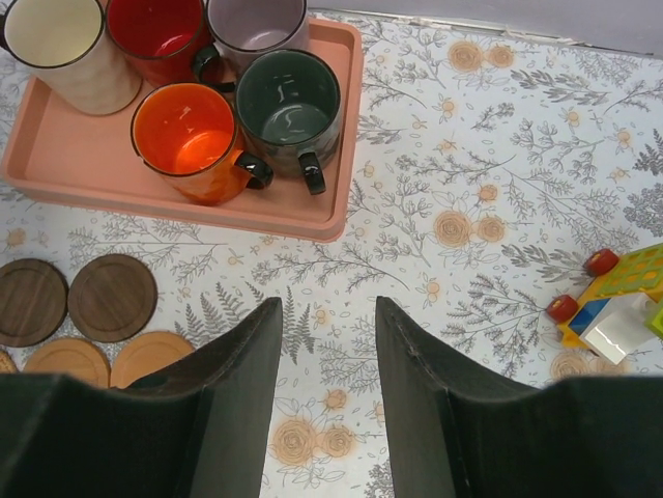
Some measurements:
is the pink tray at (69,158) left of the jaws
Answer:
yes
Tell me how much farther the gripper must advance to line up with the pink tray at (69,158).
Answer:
10.5in
